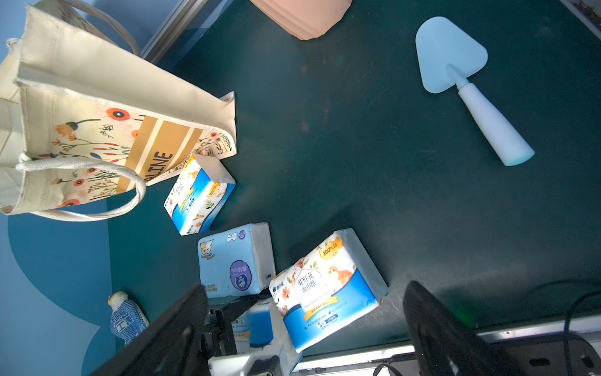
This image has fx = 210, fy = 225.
Find the distance between the point at [81, 145] and the camera. (in millimeters) A rough figure will do. Tell me briefly. It's 309 mm away.
What's the camera depth reading for the pale blue scoop at [454, 65]? (in millimeters) A rough figure will do. Tell me briefly. It's about 273 mm away.
Estimate the distance from the camera to the point at [502, 195]. (in millimeters) A rough figure will do. Tell me briefly. Close to 245 mm.
hey which is further back, the point at [212, 81] or the point at [520, 361]
Tell me briefly. The point at [212, 81] is the farther one.
What's the depth to the point at [546, 189]? (in millimeters) A rough figure will do. Tell me briefly. I'd estimate 228 mm.
I want to know how far the point at [465, 296] is from the camera. (in millimeters) A rough figure will do. Tell me briefly. It's roughly 253 mm from the lens.
Next, the distance between the pale blue scoop at [454, 65] and the point at [502, 195]. (in millimeters) A rough figure will do. Tell me briefly. That's roughly 162 mm.
